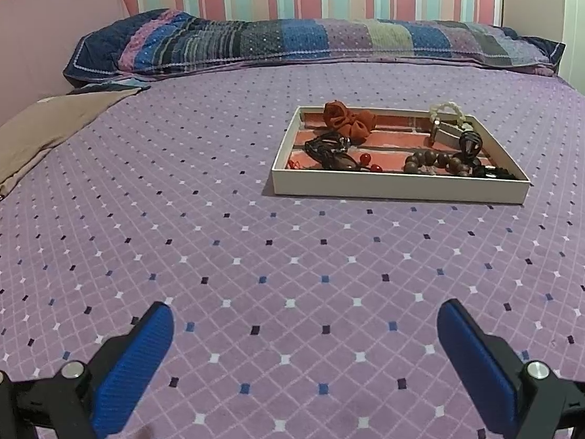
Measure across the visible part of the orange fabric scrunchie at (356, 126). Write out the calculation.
True span ≈ 8.5 cm
Edges: (327, 103), (370, 133)
Span in the image = √((370 − 327)² + (133 − 103)²) = 52 px
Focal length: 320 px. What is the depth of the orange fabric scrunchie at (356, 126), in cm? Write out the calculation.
Depth = focal length × true span / span in the image = 320 × 8.5 / 52 = 52.3 cm
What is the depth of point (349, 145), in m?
0.476
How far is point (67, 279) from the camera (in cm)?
26.9
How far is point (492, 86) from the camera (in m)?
0.850
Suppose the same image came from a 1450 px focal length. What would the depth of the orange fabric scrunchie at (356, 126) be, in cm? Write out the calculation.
Depth = focal length × true span / span in the image = 1450 × 8.5 / 52 = 237.0 cm
